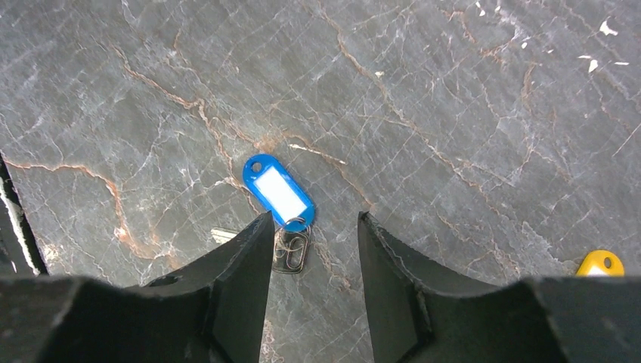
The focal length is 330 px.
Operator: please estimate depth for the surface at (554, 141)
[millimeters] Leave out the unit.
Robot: 187
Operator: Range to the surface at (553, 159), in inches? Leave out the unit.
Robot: 7
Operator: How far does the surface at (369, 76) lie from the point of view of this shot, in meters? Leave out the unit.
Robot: 0.19
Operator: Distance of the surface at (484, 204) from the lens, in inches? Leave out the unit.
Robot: 7
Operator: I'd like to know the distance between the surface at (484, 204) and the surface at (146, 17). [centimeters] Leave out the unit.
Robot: 22
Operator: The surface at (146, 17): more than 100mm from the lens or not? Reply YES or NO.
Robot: YES.
